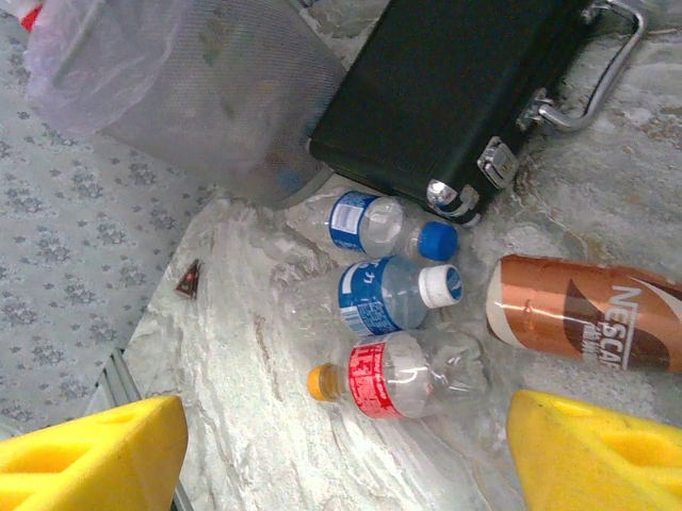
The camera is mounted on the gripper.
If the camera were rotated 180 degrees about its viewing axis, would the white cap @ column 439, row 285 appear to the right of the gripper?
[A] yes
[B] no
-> B
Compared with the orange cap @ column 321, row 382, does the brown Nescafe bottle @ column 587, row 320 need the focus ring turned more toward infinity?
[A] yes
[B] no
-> B
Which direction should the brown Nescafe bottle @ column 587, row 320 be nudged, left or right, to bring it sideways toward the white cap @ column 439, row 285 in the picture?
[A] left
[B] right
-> A
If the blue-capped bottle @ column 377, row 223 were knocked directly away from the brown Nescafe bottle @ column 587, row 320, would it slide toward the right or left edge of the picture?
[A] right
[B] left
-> B
